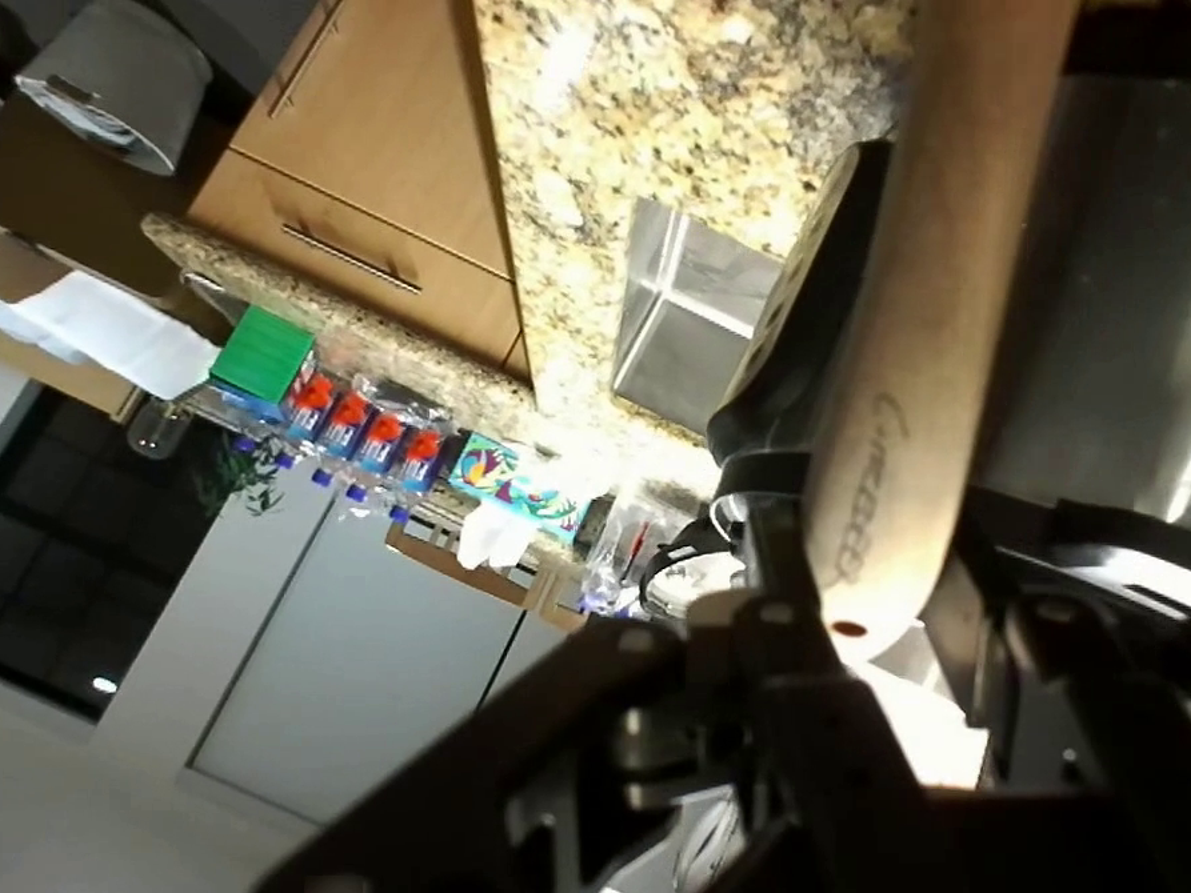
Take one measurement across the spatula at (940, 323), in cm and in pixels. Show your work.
True size ≈ 2.2 cm
Opposite edges: (855, 304), (998, 337)
Size in pixels = √((998 − 855)² + (337 − 304)²) = 147 px
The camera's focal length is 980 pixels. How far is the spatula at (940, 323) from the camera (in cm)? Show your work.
Depth = focal length × true size / size in pixels = 980 × 2.2 / 147 = 14.7 cm
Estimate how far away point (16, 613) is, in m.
4.802
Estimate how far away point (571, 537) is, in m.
1.657
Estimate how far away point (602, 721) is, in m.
0.107
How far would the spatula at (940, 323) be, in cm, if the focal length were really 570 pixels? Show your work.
Depth = focal length × true size / size in pixels = 570 × 2.2 / 147 = 8.5 cm
